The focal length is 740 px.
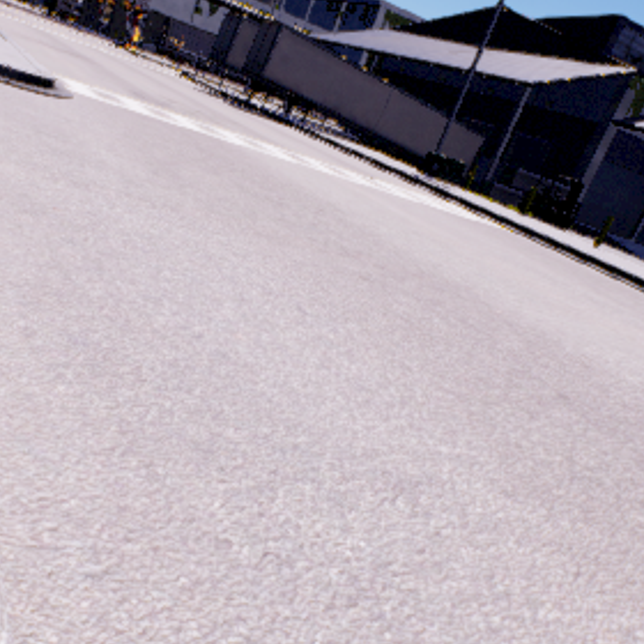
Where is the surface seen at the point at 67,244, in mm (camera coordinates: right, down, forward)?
(-1938, -581, 5405)

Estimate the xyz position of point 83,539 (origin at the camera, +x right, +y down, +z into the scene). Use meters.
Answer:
(-0.81, 0.74, 2.39)

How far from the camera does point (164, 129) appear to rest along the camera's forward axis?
50.8 feet

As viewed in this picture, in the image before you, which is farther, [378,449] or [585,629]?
[378,449]

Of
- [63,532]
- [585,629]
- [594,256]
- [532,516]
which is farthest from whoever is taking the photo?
[594,256]

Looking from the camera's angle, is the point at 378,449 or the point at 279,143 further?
the point at 279,143

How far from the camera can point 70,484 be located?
8.69 feet

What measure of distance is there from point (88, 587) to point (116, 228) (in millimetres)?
4630

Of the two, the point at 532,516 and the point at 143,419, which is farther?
the point at 532,516

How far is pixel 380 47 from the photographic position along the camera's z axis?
48.7 metres

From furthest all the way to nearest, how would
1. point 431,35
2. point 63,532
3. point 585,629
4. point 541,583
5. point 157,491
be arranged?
point 431,35
point 541,583
point 585,629
point 157,491
point 63,532

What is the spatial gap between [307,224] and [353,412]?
6423 mm

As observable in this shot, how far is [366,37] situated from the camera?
175ft

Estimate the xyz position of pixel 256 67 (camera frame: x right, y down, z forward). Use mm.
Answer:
(-3644, -13333, 39049)

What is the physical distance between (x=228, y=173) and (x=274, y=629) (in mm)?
10947

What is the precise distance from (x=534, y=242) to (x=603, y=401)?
16801mm

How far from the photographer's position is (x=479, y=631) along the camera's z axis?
283cm

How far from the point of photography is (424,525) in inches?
136

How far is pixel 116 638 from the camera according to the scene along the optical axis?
2054 millimetres

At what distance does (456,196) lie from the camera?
89.5ft

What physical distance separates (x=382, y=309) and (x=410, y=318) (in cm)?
30

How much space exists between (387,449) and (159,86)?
3006cm

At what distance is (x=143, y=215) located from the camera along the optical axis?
23.9 ft
